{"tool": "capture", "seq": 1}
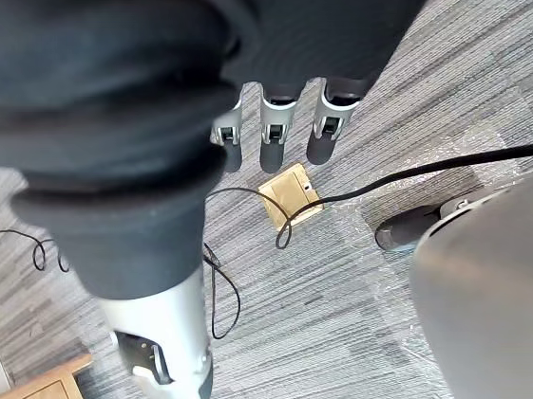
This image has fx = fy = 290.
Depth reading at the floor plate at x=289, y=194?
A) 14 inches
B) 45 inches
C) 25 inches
C
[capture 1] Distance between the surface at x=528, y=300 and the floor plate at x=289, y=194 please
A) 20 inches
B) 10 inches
A
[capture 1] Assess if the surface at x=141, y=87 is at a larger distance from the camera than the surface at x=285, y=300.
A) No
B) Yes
A
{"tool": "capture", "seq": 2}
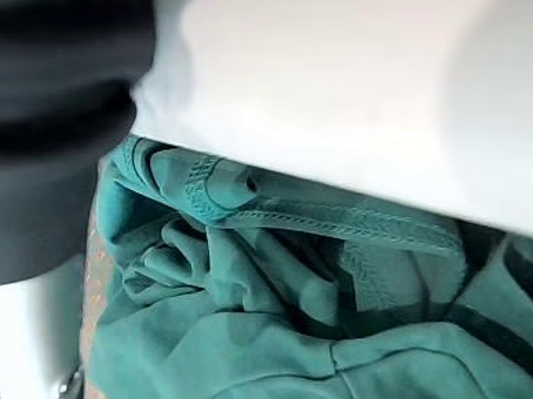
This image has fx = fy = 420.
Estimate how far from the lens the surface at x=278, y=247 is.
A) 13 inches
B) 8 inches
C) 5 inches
C
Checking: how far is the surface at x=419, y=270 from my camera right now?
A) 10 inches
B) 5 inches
B
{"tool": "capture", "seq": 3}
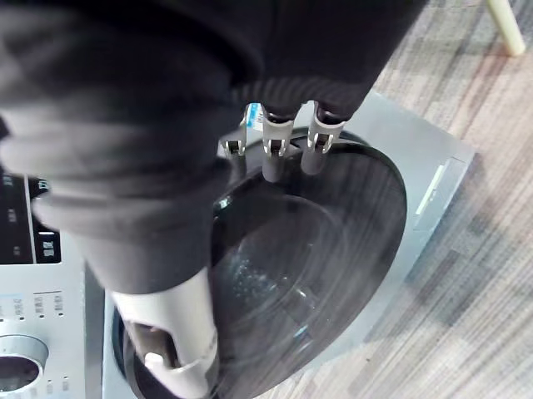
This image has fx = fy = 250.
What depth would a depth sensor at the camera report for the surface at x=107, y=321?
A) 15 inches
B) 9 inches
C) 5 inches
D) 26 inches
B
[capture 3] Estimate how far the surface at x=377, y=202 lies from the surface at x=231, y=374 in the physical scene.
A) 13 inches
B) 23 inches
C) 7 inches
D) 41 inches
A
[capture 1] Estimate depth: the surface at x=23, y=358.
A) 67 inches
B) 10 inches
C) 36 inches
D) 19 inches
C
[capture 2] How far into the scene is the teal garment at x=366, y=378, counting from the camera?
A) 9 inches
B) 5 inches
B
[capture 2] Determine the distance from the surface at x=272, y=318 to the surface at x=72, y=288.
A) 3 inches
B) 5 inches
A
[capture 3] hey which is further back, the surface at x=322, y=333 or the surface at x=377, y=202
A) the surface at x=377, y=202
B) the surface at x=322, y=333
B
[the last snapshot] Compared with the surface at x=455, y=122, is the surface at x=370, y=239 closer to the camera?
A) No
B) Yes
B
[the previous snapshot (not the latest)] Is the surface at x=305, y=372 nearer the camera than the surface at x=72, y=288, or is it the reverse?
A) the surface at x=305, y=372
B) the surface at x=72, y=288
B
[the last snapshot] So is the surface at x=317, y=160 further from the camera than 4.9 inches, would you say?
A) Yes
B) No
A
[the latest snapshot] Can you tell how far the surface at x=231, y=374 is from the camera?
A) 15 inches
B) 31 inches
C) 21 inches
A
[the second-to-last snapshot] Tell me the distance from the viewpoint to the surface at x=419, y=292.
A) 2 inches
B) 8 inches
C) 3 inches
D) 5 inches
D
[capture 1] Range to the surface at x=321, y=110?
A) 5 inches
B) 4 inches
A
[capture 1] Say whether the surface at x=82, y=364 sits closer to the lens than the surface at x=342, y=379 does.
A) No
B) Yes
A
